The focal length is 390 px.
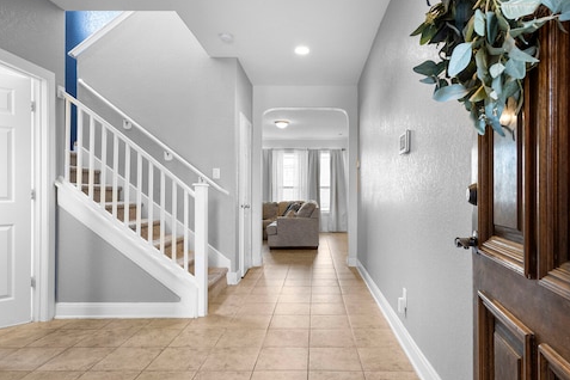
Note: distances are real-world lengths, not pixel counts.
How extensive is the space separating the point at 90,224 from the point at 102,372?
1303 mm

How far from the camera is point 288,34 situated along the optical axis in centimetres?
359

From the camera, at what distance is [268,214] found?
880cm

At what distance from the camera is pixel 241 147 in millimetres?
4681

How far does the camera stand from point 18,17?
280 cm

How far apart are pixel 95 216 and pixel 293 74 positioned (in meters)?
2.86

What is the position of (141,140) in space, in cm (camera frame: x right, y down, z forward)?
(-156, -54, 438)

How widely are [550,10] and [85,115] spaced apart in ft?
15.9

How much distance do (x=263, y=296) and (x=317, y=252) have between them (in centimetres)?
312

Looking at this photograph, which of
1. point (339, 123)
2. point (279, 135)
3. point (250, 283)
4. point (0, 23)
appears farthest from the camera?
point (279, 135)

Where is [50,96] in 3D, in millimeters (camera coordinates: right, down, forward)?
(-1774, -712, 3105)

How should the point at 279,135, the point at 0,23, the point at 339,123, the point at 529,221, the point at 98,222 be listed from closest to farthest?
the point at 529,221 < the point at 0,23 < the point at 98,222 < the point at 339,123 < the point at 279,135

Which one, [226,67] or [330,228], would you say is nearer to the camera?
[226,67]

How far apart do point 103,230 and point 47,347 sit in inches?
35.3

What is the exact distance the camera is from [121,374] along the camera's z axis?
7.04 feet

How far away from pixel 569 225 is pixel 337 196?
9.88m

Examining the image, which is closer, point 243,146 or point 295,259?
point 243,146

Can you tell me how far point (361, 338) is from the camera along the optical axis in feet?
8.38

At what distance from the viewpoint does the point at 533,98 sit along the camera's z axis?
0.62 metres

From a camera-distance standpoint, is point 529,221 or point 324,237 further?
point 324,237

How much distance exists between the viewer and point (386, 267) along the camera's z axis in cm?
298

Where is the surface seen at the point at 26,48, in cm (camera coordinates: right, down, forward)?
(-180, -99, 287)

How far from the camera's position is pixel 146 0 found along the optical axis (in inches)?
120
